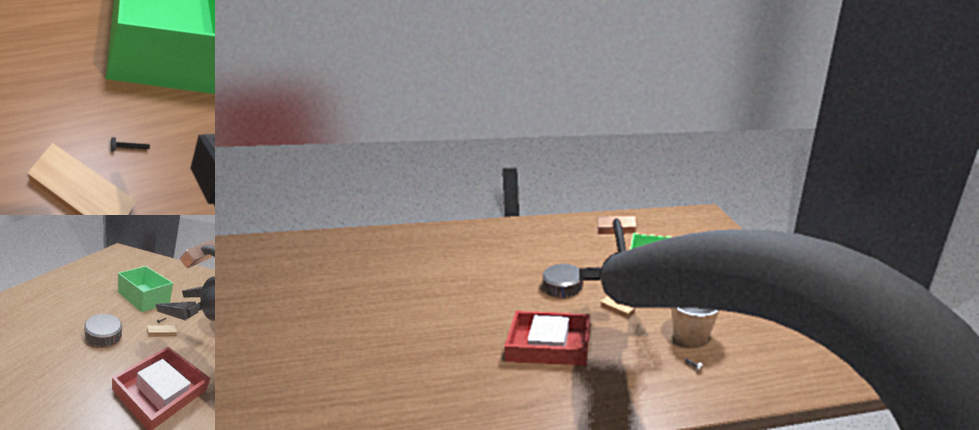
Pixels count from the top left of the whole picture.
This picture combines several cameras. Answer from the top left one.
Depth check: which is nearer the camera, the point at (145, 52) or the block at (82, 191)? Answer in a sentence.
The nearer to the camera, of the point at (145, 52) and the block at (82, 191), is the block at (82, 191).
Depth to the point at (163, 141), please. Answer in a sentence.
Seen from the camera, the point at (163, 141) lies at a depth of 22.8 centimetres.
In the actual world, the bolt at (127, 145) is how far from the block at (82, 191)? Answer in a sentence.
In the real scene, the bolt at (127, 145) and the block at (82, 191) are separated by 4.6 centimetres, point to point.
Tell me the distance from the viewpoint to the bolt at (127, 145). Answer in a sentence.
The bolt at (127, 145) sits 21.5 centimetres from the camera.
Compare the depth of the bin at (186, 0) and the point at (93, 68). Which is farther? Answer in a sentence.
Seen from the camera, of the bin at (186, 0) and the point at (93, 68) the further one is the bin at (186, 0).
